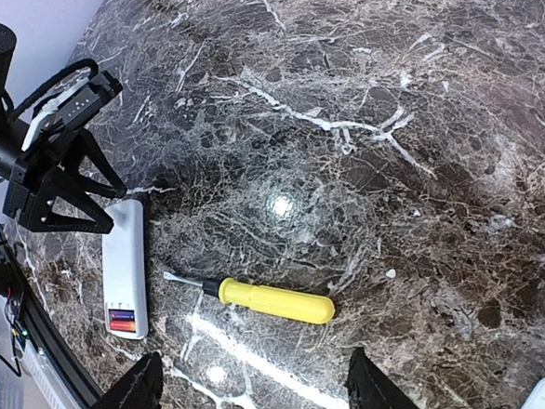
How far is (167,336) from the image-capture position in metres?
0.252

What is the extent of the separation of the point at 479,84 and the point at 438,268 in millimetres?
132

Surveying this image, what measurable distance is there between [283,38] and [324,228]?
0.185 meters

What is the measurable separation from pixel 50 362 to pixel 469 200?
52.0cm

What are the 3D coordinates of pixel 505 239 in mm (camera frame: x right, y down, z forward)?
(141, 20, 157)

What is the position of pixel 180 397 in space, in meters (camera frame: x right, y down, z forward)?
(-0.077, 0.165, 0.231)

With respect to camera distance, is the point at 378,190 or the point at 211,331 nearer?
the point at 378,190

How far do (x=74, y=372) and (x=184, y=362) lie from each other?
0.200m

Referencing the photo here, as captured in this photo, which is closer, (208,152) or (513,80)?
(513,80)

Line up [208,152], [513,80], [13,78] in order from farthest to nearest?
[13,78]
[208,152]
[513,80]

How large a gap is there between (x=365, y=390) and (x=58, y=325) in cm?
42.6

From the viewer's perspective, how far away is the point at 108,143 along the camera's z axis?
37.1 cm

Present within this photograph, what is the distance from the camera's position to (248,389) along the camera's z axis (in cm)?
20.7

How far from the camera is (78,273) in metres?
0.339

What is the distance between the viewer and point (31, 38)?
0.506 m

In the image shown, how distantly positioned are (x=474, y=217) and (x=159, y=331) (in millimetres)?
264

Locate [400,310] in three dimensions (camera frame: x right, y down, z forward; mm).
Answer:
(79, 64, 177)

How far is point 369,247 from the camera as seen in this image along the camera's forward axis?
0.196 m

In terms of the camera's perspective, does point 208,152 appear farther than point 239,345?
Yes

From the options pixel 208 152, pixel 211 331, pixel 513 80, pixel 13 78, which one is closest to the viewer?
pixel 513 80

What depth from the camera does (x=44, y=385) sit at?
0.332 meters

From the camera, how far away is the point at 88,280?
325 mm

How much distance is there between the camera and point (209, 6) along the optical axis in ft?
1.141
